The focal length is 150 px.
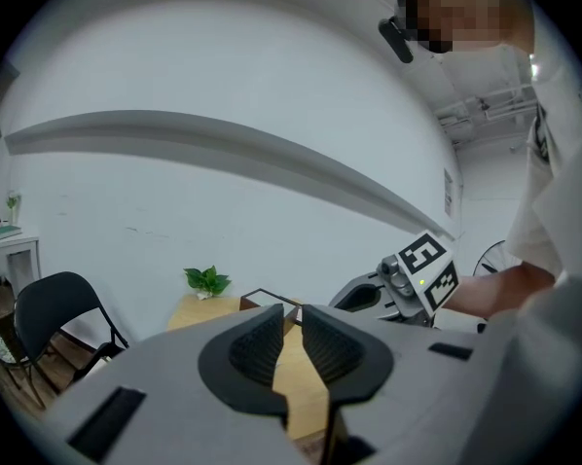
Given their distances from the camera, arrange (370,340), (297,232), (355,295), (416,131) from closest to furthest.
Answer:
(370,340)
(355,295)
(297,232)
(416,131)

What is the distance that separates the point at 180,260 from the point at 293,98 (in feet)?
3.11

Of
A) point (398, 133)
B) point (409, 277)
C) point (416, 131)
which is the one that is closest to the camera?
point (409, 277)

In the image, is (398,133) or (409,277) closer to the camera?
(409,277)

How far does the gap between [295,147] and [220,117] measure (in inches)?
13.60

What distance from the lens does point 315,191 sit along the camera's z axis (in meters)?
0.82

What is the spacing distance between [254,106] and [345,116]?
20.14 inches

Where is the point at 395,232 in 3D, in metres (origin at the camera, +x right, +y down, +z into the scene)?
(0.910, -0.003, 1.117)

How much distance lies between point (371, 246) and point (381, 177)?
0.50 metres

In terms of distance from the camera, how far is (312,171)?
0.80 meters

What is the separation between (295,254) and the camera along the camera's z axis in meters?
0.80

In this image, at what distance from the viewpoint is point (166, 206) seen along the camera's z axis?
0.57 m

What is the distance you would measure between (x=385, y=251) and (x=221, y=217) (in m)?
1.21

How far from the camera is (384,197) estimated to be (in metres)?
0.97

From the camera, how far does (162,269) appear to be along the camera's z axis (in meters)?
0.57

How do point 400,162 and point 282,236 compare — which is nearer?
point 282,236

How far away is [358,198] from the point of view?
3.077ft

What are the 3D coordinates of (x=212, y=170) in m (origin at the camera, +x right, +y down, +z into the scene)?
(-0.375, -0.295, 0.625)

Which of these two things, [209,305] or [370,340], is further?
[209,305]

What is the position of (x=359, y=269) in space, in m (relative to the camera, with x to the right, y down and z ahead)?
(0.492, 0.271, 0.980)

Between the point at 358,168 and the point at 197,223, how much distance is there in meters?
0.86

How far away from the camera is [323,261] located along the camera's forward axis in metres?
0.86

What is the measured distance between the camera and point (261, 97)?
513 millimetres
